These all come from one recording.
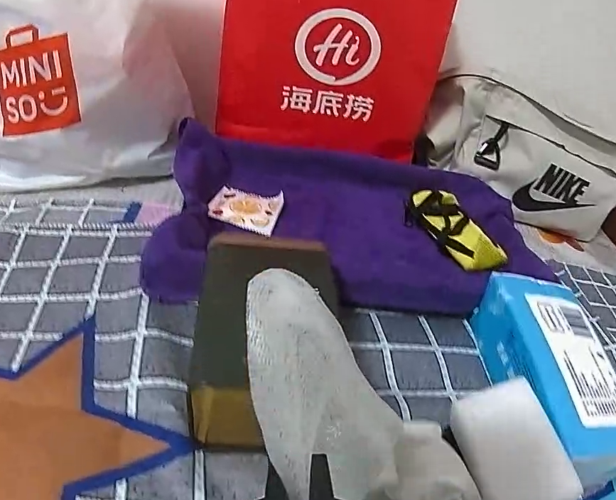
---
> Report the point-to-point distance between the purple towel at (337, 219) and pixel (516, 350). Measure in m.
0.211 m
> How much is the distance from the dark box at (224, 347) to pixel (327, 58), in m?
approx 0.335 m
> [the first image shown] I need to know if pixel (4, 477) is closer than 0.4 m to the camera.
yes
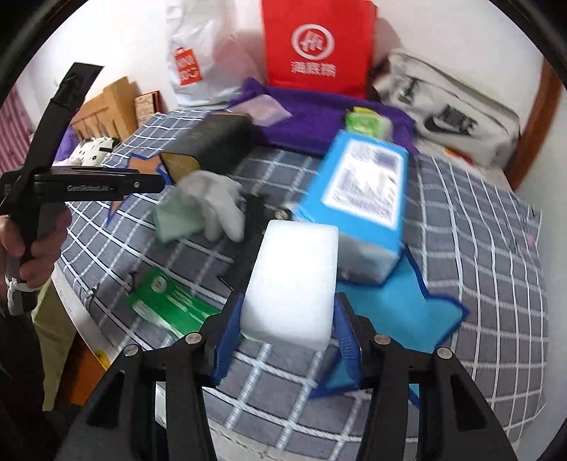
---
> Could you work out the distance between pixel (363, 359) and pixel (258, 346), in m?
That's roughly 0.119 m.
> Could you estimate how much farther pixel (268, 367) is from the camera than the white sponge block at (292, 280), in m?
Close to 0.038 m.
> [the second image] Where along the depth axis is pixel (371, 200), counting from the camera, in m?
It's about 0.173 m away.
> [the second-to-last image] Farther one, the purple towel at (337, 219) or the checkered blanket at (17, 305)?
It would be the purple towel.
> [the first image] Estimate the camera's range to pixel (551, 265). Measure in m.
Looks like 0.459 m.
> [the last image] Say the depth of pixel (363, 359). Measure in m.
It's about 0.066 m away.
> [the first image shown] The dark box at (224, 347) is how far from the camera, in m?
The dark box at (224, 347) sits about 0.201 m away.
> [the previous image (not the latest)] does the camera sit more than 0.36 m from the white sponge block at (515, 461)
no
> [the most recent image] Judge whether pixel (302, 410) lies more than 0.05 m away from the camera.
yes
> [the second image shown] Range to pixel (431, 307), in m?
Pixel (431, 307) sits about 0.167 m away.
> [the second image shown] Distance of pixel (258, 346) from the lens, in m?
It's roughly 0.164 m from the lens.
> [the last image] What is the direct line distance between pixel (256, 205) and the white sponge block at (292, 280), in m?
Somewhere around 0.136 m.
